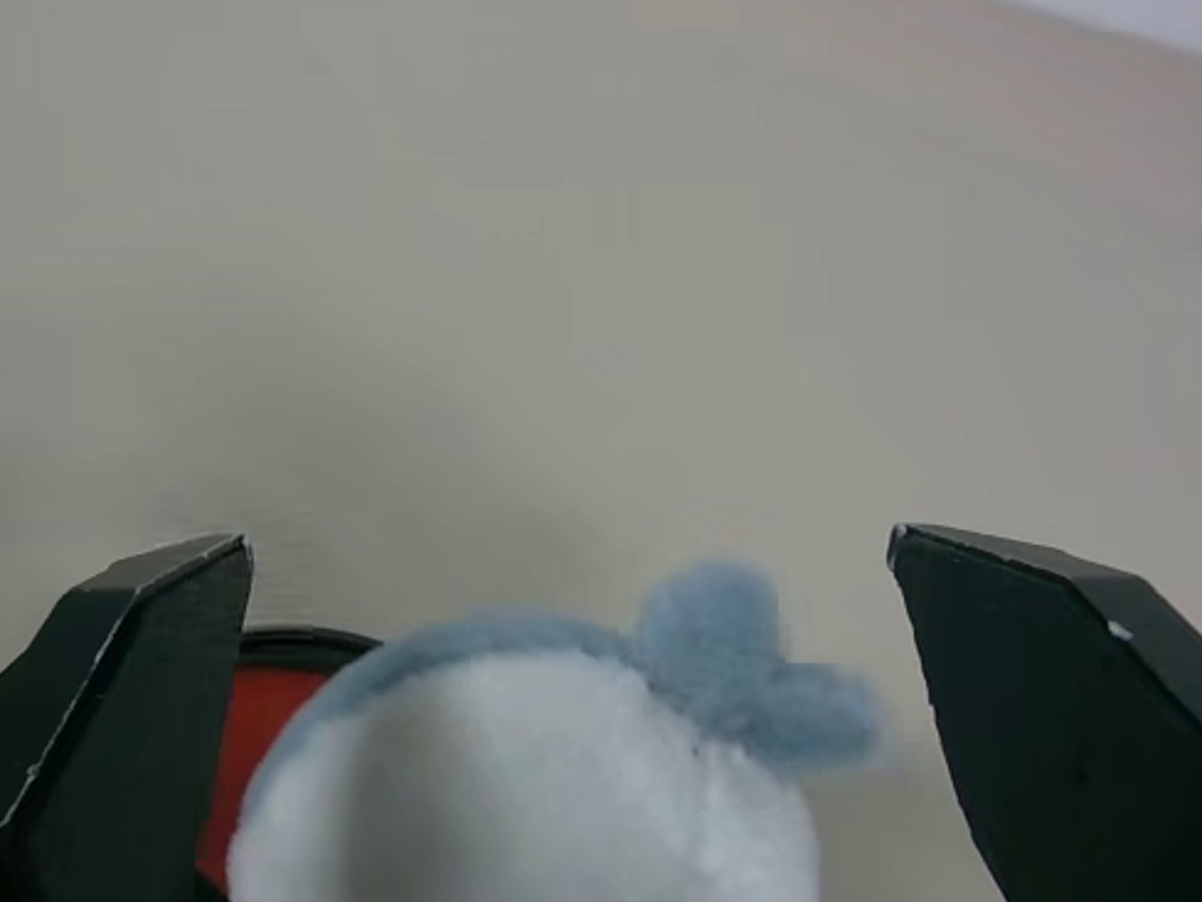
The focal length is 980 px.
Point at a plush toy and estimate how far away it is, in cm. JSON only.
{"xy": [533, 812], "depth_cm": 10.9}
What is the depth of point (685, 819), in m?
0.115
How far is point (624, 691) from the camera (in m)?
0.122
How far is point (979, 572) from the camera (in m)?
0.089
